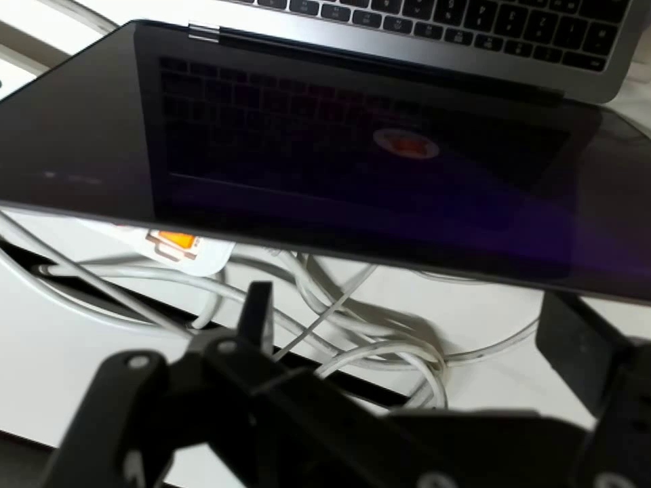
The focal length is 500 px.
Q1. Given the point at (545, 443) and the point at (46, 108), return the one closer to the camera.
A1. The point at (545, 443).

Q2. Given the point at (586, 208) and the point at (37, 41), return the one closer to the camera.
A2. The point at (586, 208).

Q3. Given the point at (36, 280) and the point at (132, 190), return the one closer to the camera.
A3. The point at (132, 190).

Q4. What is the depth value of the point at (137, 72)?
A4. 222 millimetres.

